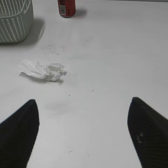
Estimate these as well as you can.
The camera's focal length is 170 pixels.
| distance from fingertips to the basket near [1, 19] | 37.8 cm. |
